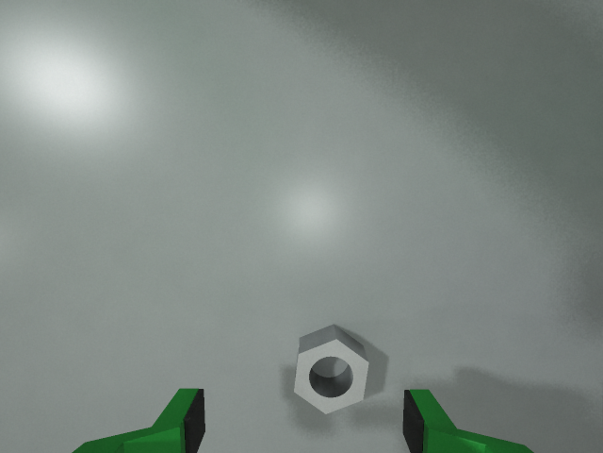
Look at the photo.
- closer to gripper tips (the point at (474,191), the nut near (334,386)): The nut near (334,386).
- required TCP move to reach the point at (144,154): Left: 89 mm, up: 116 mm, forward: 56 mm.
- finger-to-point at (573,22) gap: 238 mm.
